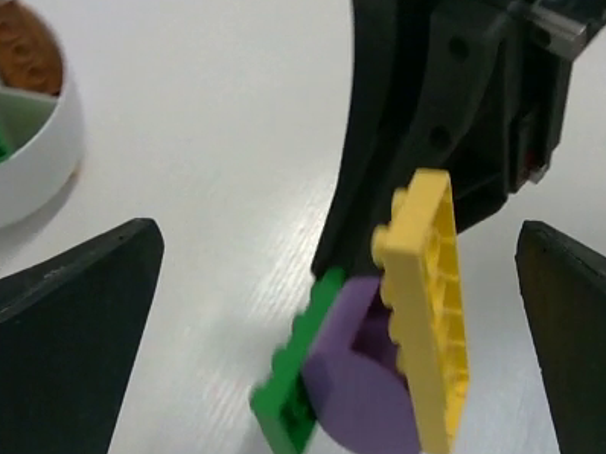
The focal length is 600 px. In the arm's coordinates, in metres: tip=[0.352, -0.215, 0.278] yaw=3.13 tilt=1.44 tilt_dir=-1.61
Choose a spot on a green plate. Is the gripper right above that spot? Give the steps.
Green plate: pixel (297, 370)
Spot straight below the gripper: (300, 321)
Gap right in the image ≈ -0.001 m
Gap up in the image ≈ -0.018 m
Image right, in the arm's axes = (cos(yaw), sin(yaw)) = (cos(3.13), sin(3.13)) = (-1.000, 0.012)
Image up, in the arm's axes = (-sin(yaw), cos(yaw)) = (-0.012, -1.000)
Move = gap right × image right + gap up × image up = -0.001 × (-1.000, 0.012) + (-0.018) × (-0.012, -1.000) = (0.001, 0.018) m
New position = tip + move = (0.352, -0.215) + (0.001, 0.018) = (0.353, -0.197) m
Length of the move = √(0.001² + 0.018²) = 0.018 m
Lined up (within 0.02 m)? 0.018 < 0.02, so yes
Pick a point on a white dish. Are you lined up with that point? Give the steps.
White dish: pixel (20, 175)
Spot straight below the gripper: (300, 321)
Gap right in the image ≈ -0.157 m
Gap up in the image ≈ 0.115 m
Image right, in the arm's axes = (cos(yaw), sin(yaw)) = (cos(3.13), sin(3.13)) = (-1.000, 0.012)
Image up, in the arm's axes = (-sin(yaw), cos(yaw)) = (-0.012, -1.000)
Move = gap right × image right + gap up × image up = -0.157 × (-1.000, 0.012) + 0.115 × (-0.012, -1.000) = (0.156, -0.117) m
New position = tip + move = (0.352, -0.215) + (0.156, -0.117) = (0.508, -0.332) m
Length of the move = √(0.156² + (-0.117)²) = 0.195 m
Lined up (within 0.02 m)? 0.195 ≥ 0.02, so no
